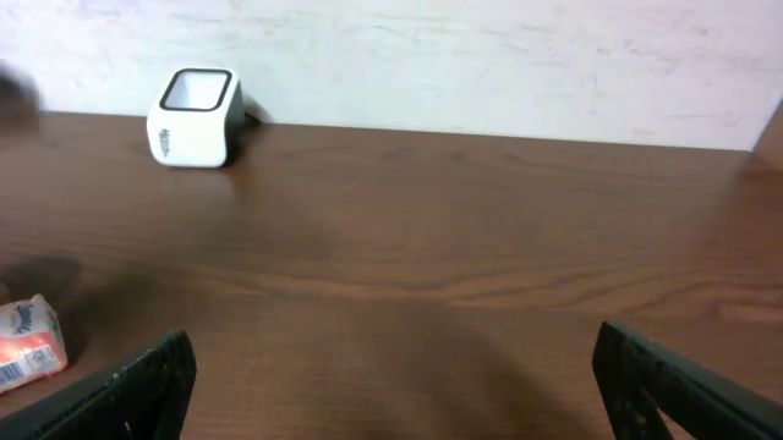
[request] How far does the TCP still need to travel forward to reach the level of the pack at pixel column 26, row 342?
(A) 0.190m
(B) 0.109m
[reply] B
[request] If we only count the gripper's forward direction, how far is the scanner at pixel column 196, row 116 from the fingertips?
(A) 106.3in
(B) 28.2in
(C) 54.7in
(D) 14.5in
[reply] D
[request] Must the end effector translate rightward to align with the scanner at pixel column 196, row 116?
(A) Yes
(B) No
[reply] B
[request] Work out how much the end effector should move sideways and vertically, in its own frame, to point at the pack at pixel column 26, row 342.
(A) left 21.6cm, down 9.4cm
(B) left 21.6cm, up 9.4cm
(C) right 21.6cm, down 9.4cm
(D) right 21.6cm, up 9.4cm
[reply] A
